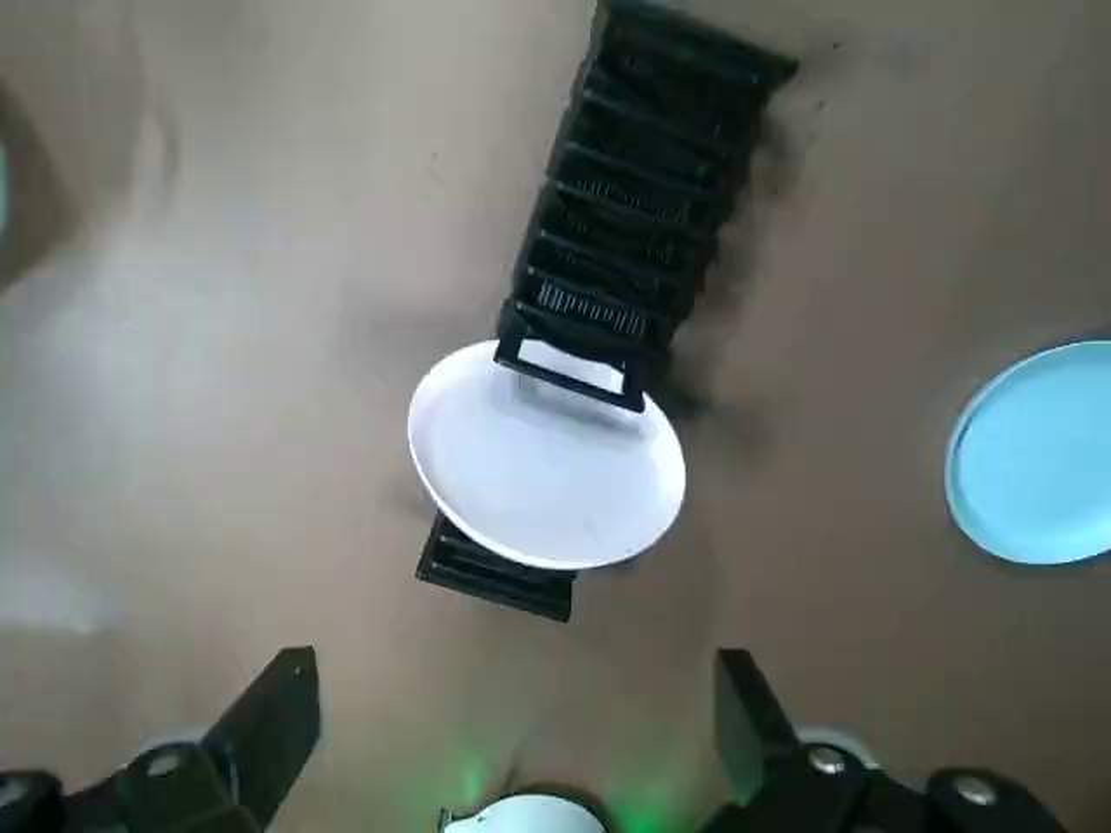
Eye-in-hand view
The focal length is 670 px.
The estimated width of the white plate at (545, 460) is 18.1 cm.
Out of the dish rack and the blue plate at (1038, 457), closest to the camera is the dish rack.
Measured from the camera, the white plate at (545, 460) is 45.3 cm away.
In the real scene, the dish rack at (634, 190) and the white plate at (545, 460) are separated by 18.7 cm, point to point.
